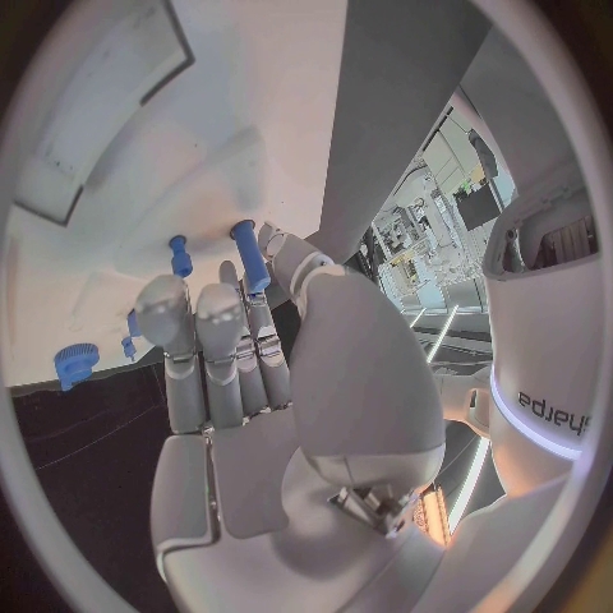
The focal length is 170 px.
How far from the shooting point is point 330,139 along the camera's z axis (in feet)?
0.33

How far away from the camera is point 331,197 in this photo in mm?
175

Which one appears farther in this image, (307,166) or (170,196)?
(307,166)

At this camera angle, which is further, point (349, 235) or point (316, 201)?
point (349, 235)

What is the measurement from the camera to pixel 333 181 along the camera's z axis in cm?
15.1

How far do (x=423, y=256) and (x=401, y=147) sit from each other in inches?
136.23

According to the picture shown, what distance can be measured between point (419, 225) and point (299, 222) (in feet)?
11.37

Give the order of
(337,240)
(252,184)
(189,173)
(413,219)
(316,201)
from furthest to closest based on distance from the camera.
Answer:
(413,219) → (337,240) → (316,201) → (252,184) → (189,173)

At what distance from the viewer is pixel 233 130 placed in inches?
2.44

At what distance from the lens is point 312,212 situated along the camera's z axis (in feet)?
0.60

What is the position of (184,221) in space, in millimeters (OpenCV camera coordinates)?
(-71, -42, 87)

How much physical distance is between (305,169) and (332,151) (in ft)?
0.08

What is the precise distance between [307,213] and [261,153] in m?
0.10

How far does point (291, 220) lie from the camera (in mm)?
171

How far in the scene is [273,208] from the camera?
137 mm

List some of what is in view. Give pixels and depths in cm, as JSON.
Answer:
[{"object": "blue peg", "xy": [249, 256], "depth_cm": 11.7}]

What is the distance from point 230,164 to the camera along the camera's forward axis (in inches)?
3.04

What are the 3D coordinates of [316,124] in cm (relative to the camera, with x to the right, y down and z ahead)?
(1.0, -9.0, 8.3)
